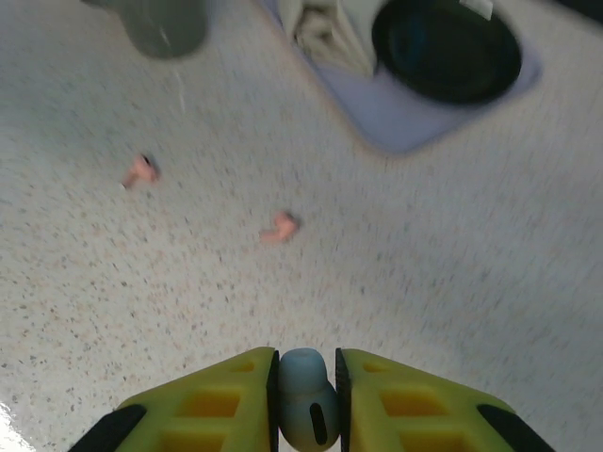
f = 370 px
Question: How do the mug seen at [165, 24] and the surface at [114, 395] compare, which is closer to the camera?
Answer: the surface at [114, 395]

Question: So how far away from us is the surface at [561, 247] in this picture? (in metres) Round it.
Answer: about 0.31 m

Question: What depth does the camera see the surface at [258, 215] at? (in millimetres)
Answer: about 303 mm

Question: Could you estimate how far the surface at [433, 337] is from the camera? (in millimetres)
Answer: about 279 mm

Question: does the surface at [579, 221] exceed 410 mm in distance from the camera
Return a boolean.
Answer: false

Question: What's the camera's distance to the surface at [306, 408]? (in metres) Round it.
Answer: about 0.08 m

